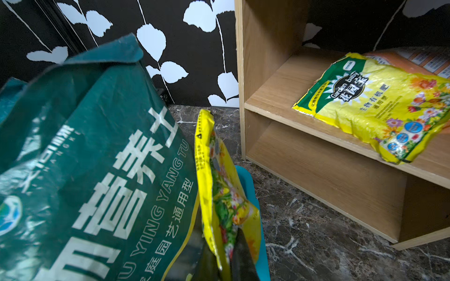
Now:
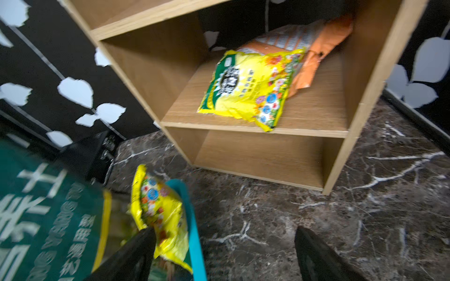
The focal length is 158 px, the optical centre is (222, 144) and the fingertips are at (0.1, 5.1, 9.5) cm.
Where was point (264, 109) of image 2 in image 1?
[398, 136]
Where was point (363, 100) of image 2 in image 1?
out of view
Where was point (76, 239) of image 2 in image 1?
[178, 202]
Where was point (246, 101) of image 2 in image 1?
[372, 118]
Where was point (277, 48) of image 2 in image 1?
[425, 70]
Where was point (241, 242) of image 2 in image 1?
[285, 256]
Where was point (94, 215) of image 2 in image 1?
[192, 182]
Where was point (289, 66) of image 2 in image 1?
[448, 97]
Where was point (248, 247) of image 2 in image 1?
[292, 265]
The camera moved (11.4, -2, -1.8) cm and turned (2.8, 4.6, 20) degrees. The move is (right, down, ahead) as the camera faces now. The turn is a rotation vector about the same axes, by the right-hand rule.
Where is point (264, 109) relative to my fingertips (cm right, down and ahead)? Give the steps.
Same point in image 1: (398, 136)
Lens distortion: small
Corrected for the turn = (398, 136) rotated by (-2.8, -4.6, -20) degrees = (360, 91)
Shift in x = 360 - 264 = 96 px
Pixels from centre = 360 - 222 = 138 px
Depth = (focal length · move right - pixels from centre · move ahead) / shift = (158 · 11.4 - 138 · (-1.8)) / 96 = (1801.2 - (-248.4)) / 96 = 2049.6 / 96 = 21.3 cm
Right of the camera ≈ 5.6 cm
Down from the camera ≈ -4.4 cm
Offset = (right, down, depth) - fingertips = (5.6, -4.4, 21.3) - (0.1, 5.1, 9.5) = (5.5, -9.5, 11.8) cm
Between the fingers? no
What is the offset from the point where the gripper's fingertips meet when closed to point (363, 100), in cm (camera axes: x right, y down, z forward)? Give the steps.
Same point in image 1: out of view, so can't triangulate
Estimated depth ≈ 15.0 cm
Right of the camera ≈ 13.5 cm
Down from the camera ≈ -3.9 cm
Offset = (right, down, depth) - fingertips = (13.5, -3.9, 15.0) - (0.1, 5.1, 9.5) = (13.4, -9.0, 5.5) cm
Between the fingers? no
